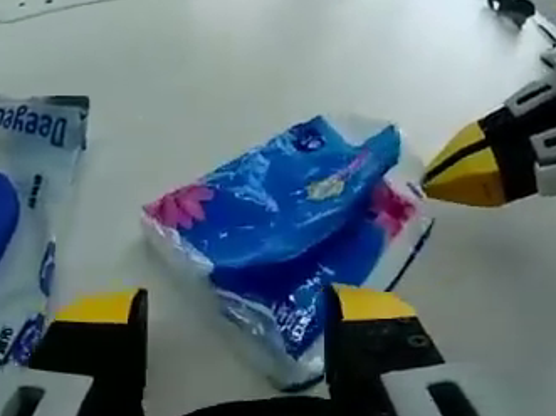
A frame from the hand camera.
Query: Tell me the distance between the camera and the blue tissue pack @ (299, 223). Answer in centimetres.
Result: roughly 15 centimeters
Query: Checking: how far is the round white table @ (323, 15) from my camera right now, in centimetres?
Result: roughly 37 centimeters
Query: what's the real distance the round white table @ (323, 15) to the spot at pixel (338, 228)
Answer in centimetres.
Result: roughly 31 centimeters
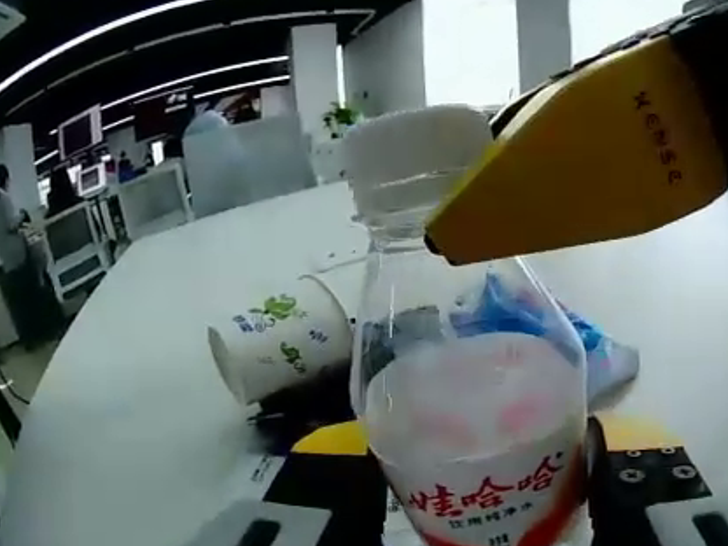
Query: Tell me the distance between the camera and the tipped paper cup @ (275, 343). Answer in centimetres.
Result: roughly 21 centimeters
Query: Checking: how far is the spot at pixel (476, 42) from my camera right now, in centimetres?
Result: roughly 316 centimeters
Query: what's the real distance the tipped paper cup @ (275, 343) to the spot at pixel (280, 4)
Answer in centimetres.
Result: roughly 538 centimeters
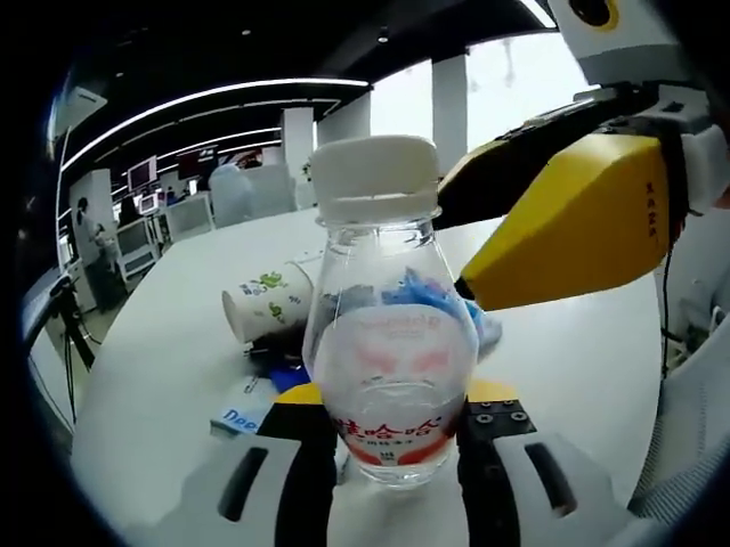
Query: Tell me the distance between the camera and the tipped paper cup @ (269, 299). Answer in centimetres.
Result: roughly 20 centimeters
Query: Checking: how far is the spot at pixel (380, 414) from my camera right now, in centimetres?
Result: roughly 6 centimeters
Query: what's the real distance the tipped paper cup @ (269, 299) to the spot at pixel (235, 386)
Answer in centimetres.
Result: roughly 9 centimeters
